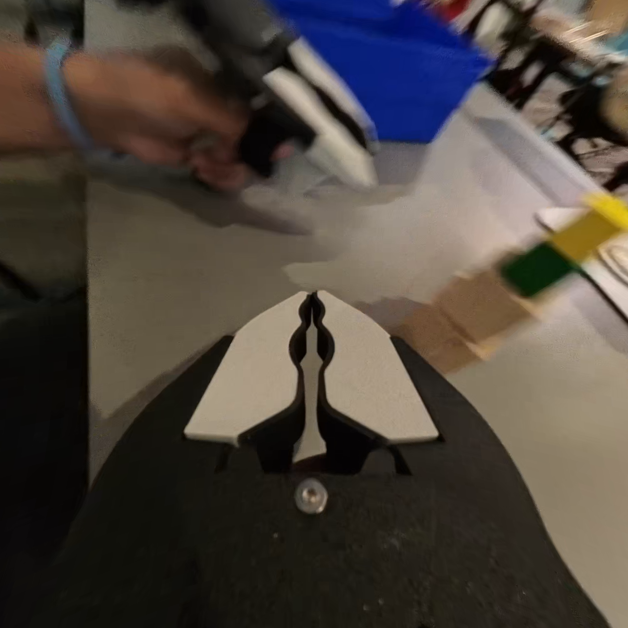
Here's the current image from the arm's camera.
The range from the camera to the spot at pixel (x=120, y=370) is 0.157 meters.
The range from the camera to the spot at pixel (x=510, y=207) is 0.363 meters.
The range from the camera to the spot at pixel (x=277, y=210) is 0.255 meters.
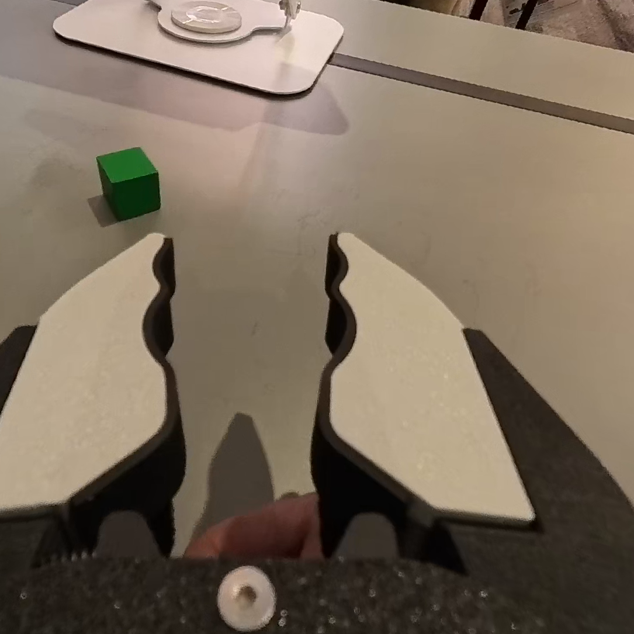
The range from the camera to the spot at pixel (x=197, y=186) is 0.265 meters.
The range from the camera to the spot at pixel (x=30, y=483) is 0.061 meters.
The range from the camera to the spot at pixel (x=534, y=141) is 0.362 meters.
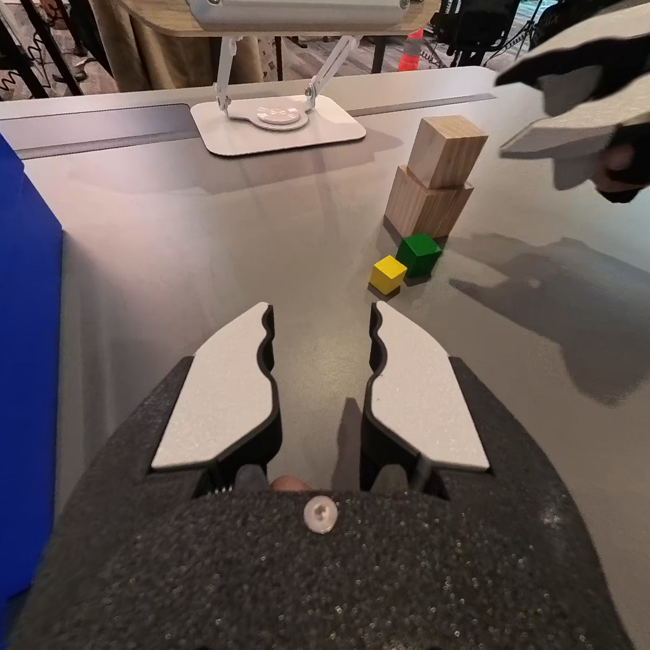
The range from the camera to the spot at pixel (x=561, y=258) is 0.272 meters.
The range from the camera to the spot at pixel (x=446, y=244) is 0.272 meters.
The range from the camera to the spot at pixel (x=398, y=194) is 0.261 meters.
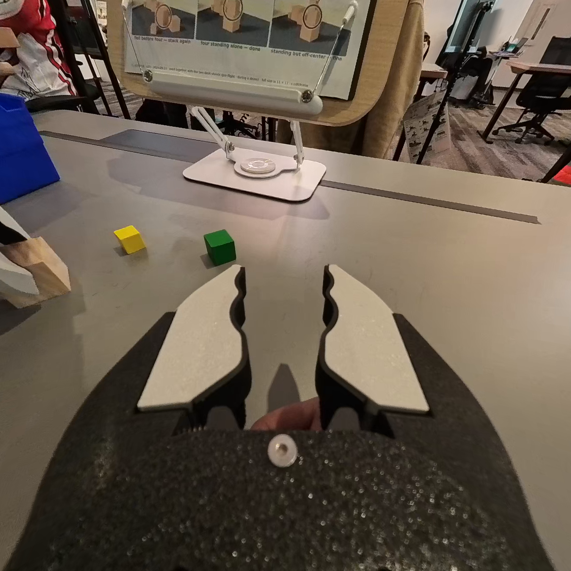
The range from the camera to the spot at pixel (x=62, y=328) is 0.199 meters.
The range from the camera to the spot at pixel (x=176, y=142) is 0.519 meters.
The range from the camera to the spot at pixel (x=70, y=378) is 0.172 meters.
